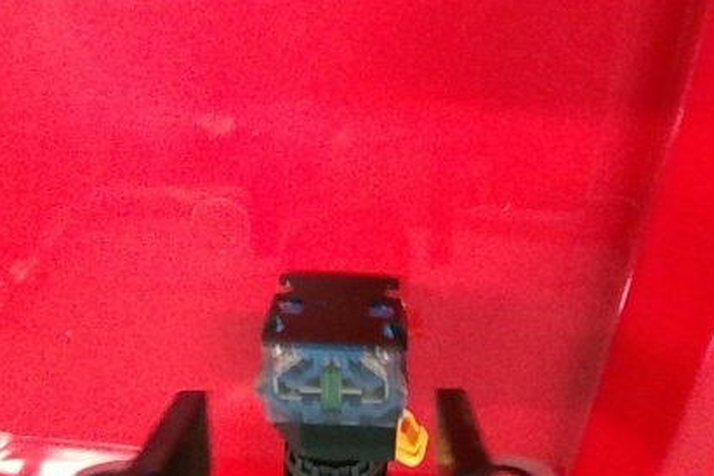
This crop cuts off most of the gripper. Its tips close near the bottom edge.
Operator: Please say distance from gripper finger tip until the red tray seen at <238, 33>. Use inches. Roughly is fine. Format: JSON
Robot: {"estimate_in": 4}
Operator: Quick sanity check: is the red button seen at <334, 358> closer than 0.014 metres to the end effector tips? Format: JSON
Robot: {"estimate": false}
